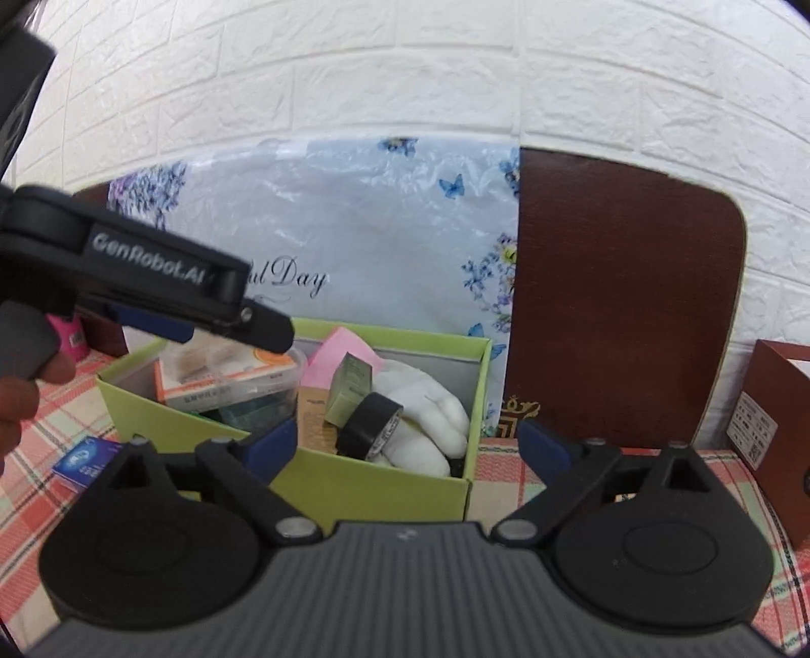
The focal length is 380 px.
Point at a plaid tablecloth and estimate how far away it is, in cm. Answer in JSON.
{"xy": [512, 471], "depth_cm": 27.2}
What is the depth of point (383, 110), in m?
0.278
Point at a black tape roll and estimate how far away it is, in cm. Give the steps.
Pixel: (372, 423)
Edges: (348, 418), (388, 440)
Size in the image = sqrt((388 - 348)**2 + (440 - 418)**2) = 46 px
Physical size ~ 2.5 cm
Distance from the camera = focal length * physical size / size in the image = 380 * 2.5 / 46 = 20.7 cm
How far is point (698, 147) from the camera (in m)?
0.220
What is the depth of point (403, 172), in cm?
27.1
